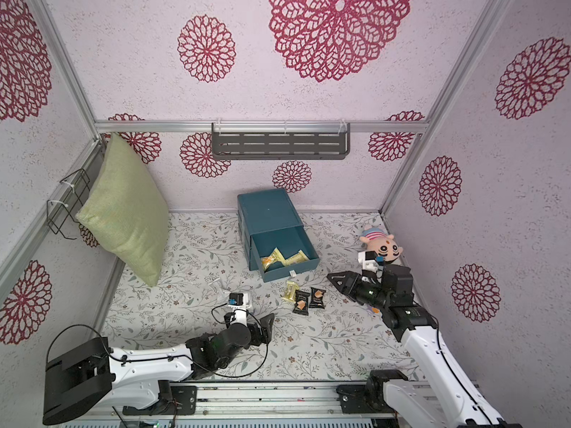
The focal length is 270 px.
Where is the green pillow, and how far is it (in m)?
(135, 227), 0.865 m
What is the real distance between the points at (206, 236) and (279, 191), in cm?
37.6
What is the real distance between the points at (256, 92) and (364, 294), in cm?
71.4
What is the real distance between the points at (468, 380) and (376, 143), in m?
0.85
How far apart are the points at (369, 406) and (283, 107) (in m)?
0.96
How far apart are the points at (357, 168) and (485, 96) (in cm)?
44.2
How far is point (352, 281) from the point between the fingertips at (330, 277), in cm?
10.9
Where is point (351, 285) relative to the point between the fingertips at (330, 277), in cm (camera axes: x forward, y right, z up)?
-10.8, 2.1, -0.4
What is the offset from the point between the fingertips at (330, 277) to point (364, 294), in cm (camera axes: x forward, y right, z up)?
-11.5, 5.2, -2.8
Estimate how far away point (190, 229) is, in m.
1.18
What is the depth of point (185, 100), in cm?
90.2
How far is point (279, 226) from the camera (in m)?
0.89
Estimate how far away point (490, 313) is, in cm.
74.5
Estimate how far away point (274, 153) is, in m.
0.96
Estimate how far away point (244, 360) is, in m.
0.83
